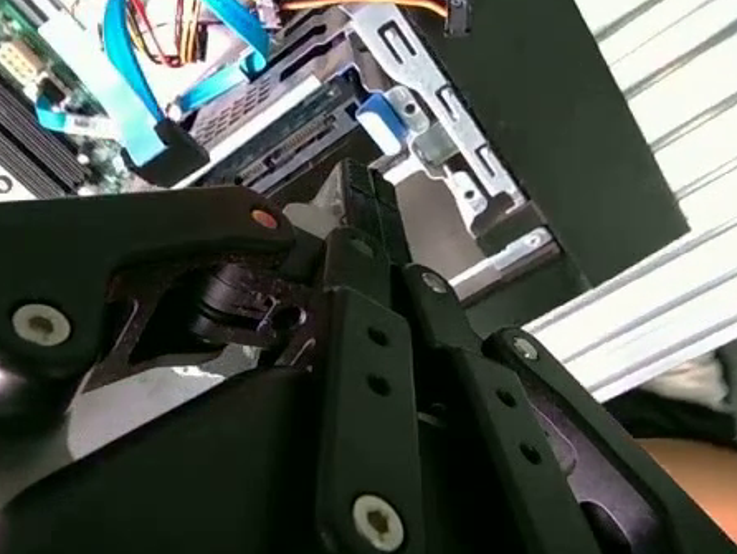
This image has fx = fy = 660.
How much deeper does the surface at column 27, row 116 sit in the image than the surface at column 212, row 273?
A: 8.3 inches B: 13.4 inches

A: 8.3 inches

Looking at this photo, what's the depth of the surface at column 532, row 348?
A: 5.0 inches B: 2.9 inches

A: 5.0 inches

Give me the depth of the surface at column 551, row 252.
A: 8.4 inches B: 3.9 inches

A: 8.4 inches

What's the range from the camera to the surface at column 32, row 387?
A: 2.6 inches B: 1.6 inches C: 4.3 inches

A: 2.6 inches

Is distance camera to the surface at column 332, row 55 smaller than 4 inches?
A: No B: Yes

A: No

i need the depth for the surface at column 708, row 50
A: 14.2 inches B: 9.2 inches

A: 14.2 inches

